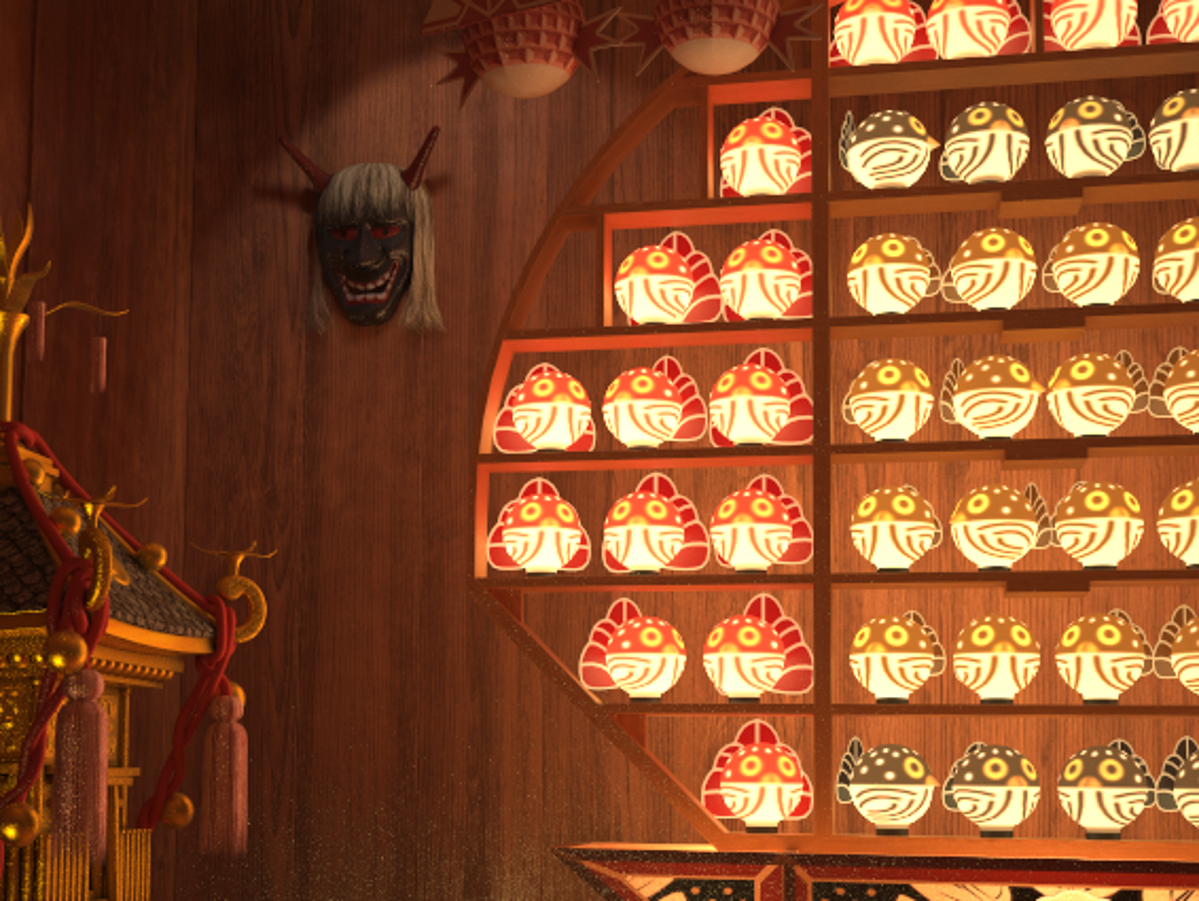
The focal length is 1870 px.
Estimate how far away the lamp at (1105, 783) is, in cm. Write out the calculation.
Edge pixels: (1072, 819), (1138, 755)
Actual size ≈ 15.1 cm
Size in pixels = √((1138 - 1072)² + (819 - 755)²) = 92 px
Distance = focal length × actual size / size in pixels = 1870 × 15.1 / 92 = 306.9 cm
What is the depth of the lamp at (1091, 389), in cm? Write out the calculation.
Edge pixels: (1046, 397), (1148, 397)
Actual size ≈ 17.3 cm
Size in pixels = 1148 - 1046 = 102 px
Distance = focal length × actual size / size in pixels = 1870 × 17.3 / 102 = 317.2 cm
